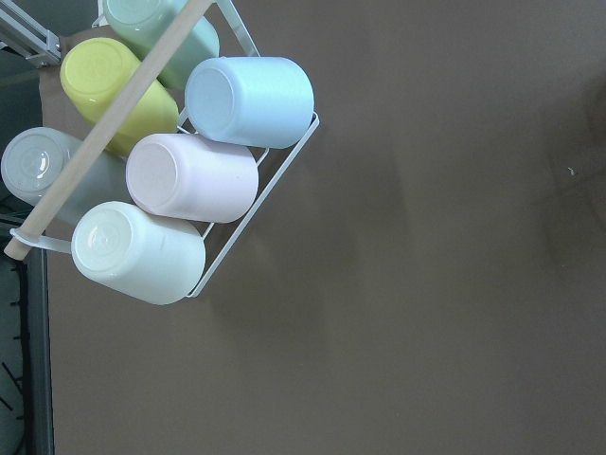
### From the camera, how far is pixel (x=372, y=132) in centimeters? Just the number.
45

### Tell me if pixel (x=355, y=134) is beyond 30 centimetres from the camera. Return a boolean.
True

### Which one is closer to the lens, pixel (x=169, y=290) or pixel (x=559, y=254), in this image?
pixel (x=169, y=290)

